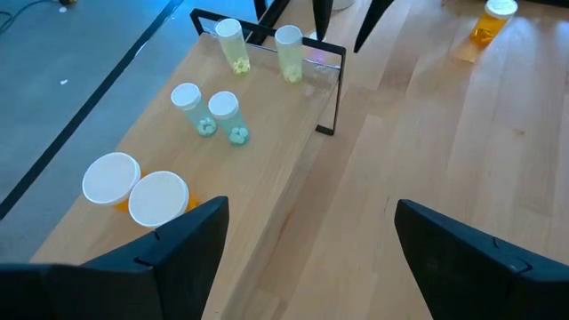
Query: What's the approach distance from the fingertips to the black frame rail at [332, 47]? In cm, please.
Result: 23.9 cm along the approach axis.
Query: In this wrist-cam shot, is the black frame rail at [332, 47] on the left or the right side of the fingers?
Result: The black frame rail at [332, 47]? right.
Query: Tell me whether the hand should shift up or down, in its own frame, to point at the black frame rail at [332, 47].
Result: The gripper should go up.
